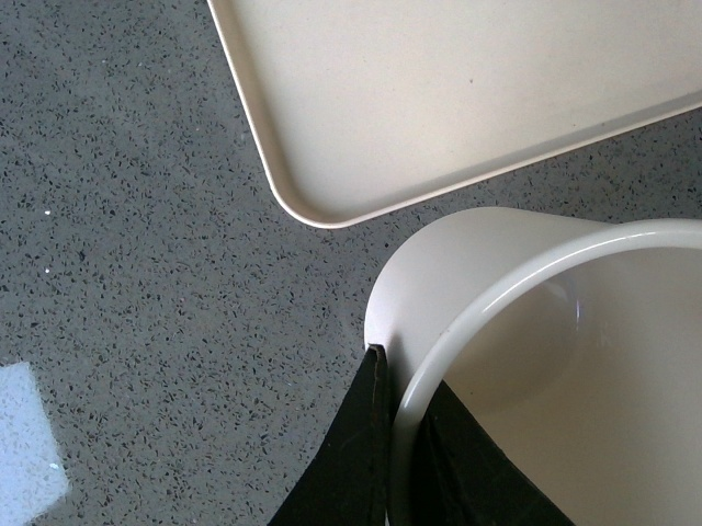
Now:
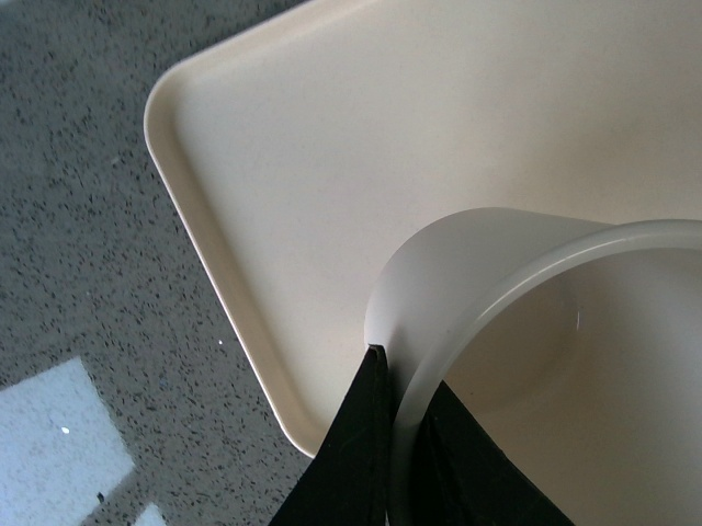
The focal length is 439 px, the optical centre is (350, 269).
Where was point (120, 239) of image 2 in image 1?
[143, 15]
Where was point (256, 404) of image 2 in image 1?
[248, 173]
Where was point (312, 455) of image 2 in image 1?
[297, 214]
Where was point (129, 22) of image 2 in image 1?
out of view
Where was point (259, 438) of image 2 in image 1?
[247, 206]
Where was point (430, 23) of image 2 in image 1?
out of view
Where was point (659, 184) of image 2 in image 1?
[617, 26]
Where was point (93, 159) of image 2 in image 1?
out of view
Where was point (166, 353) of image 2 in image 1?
[170, 118]
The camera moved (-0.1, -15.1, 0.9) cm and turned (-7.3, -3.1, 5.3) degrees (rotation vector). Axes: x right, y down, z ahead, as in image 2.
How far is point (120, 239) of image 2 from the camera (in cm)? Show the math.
In image 1: (143, 15)
Lens distortion: small
With the camera's turn undone = (143, 15) rotated by (7.3, 3.1, -5.3) degrees = (129, -37)
Disparity in y = -37 - 239 = -276 px
Pixels from centre = -37 - 269 = -306 px
Depth = (focal length * move down - pixels from centre * move ahead) / disparity = (439 * (-15.1) - (-306) * 0.9) / (-276) = (-6628.9 - (-275.4)) / (-276) = -6353.5 / (-276) = 23.0 cm
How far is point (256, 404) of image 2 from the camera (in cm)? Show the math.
In image 1: (248, 173)
Lens distortion: small
With the camera's turn undone = (248, 173) rotated by (7.3, 3.1, -5.3) degrees = (258, 123)
Disparity in y = 123 - 404 = -281 px
Pixels from centre = 123 - 269 = -146 px
Depth = (focal length * move down - pixels from centre * move ahead) / disparity = (439 * (-15.1) - (-146) * 0.9) / (-281) = (-6628.9 - (-131.4)) / (-281) = -6497.5 / (-281) = 23.1 cm
